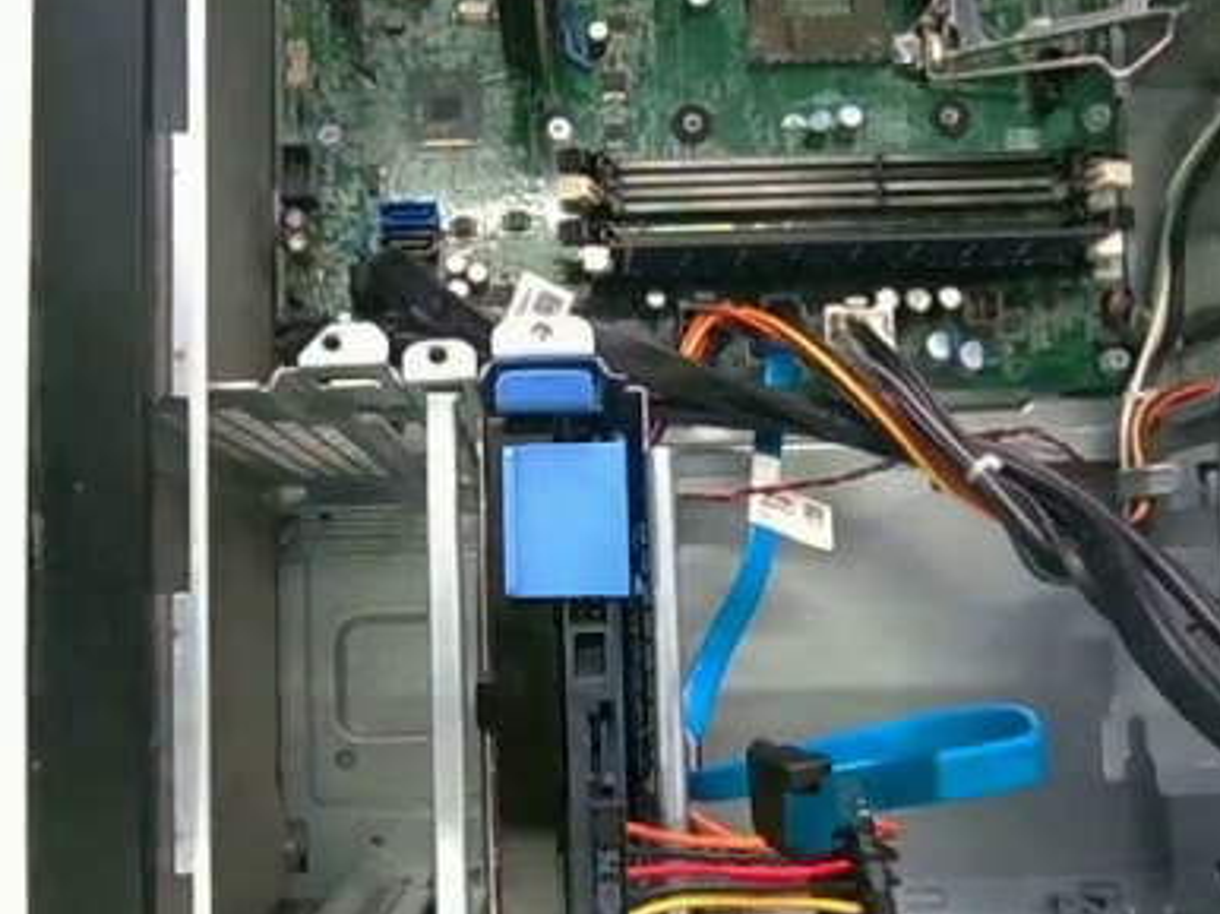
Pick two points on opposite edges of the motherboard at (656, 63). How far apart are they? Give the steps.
Physical size ≈ 23.7 cm
Endpoints: (282, 63), (1120, 63)
Apparent size = 1120 − 282 = 838 px
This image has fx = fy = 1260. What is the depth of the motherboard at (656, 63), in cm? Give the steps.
Distance = focal length × physical size ÷ apparent size = 1260 × 23.7 ÷ 838 = 35.6 cm
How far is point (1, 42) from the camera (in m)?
0.386
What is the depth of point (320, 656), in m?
0.365
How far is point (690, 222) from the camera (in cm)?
35.9
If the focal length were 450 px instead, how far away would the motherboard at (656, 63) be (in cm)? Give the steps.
Distance = focal length × physical size ÷ apparent size = 450 × 23.7 ÷ 838 = 12.7 cm
